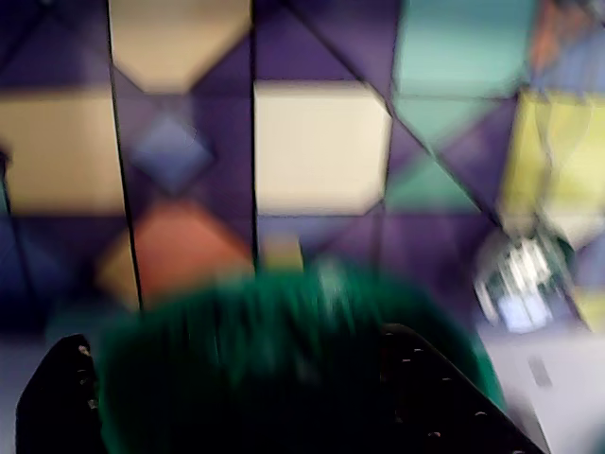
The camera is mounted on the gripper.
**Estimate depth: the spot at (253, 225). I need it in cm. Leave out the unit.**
22.4

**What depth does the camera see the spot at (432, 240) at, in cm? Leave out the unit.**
23.7

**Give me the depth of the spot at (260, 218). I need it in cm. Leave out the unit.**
22.3

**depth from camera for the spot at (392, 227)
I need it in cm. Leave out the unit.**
23.2

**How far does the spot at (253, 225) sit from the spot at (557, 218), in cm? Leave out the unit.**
11.8

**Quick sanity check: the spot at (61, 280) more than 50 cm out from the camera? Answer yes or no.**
No.

